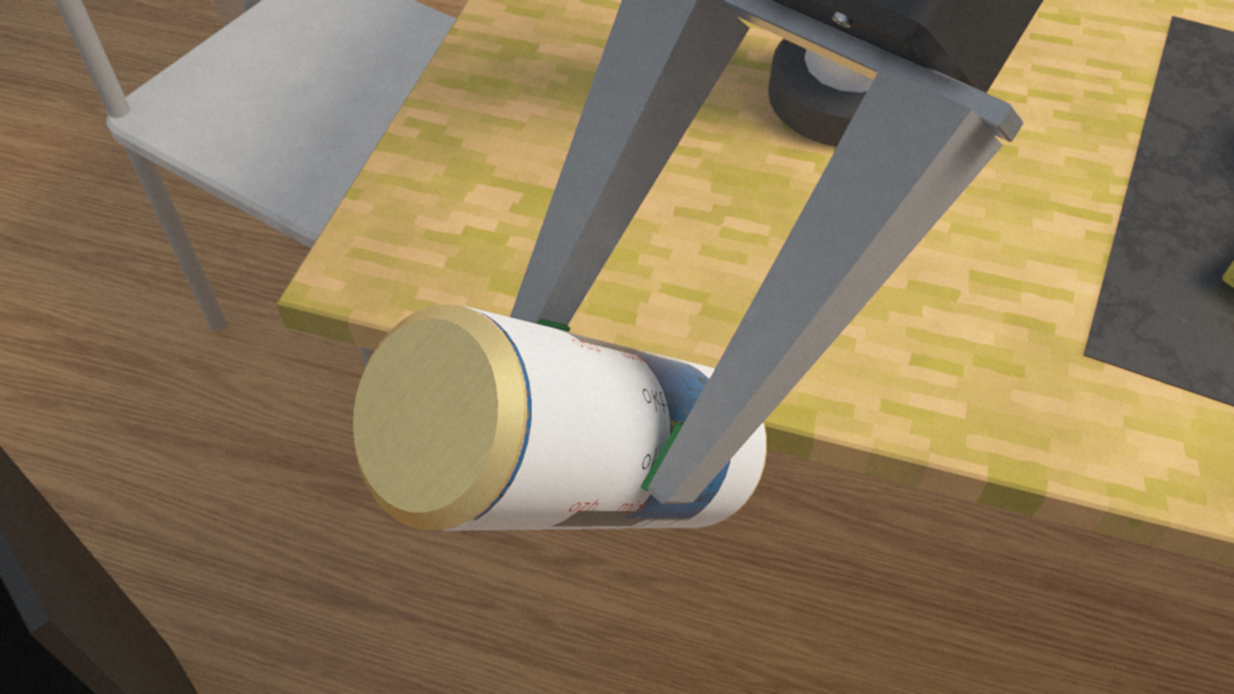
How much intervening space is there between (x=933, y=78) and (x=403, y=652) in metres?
1.35

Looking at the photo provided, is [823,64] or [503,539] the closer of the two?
[823,64]

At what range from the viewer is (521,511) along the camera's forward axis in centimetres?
25.5

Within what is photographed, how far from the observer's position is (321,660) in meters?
1.46

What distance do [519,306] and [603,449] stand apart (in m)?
0.07

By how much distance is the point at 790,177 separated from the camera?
0.76 m

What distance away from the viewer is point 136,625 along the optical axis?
1.23m

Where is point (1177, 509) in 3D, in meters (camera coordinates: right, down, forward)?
(0.314, 0.091, 0.607)

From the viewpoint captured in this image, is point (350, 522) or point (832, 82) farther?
point (350, 522)

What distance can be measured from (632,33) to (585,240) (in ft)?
0.19

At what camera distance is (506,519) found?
25.5cm

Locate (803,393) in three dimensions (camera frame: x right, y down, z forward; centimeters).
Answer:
(11.2, 2.8, 65.3)

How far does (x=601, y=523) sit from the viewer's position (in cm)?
29.4

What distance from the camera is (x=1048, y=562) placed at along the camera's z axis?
5.109 feet

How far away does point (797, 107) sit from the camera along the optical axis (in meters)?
0.77

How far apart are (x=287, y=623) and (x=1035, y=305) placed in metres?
1.15

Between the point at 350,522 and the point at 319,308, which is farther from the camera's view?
the point at 350,522

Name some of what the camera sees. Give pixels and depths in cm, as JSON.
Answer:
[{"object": "can", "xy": [528, 428], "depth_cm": 24.1}]
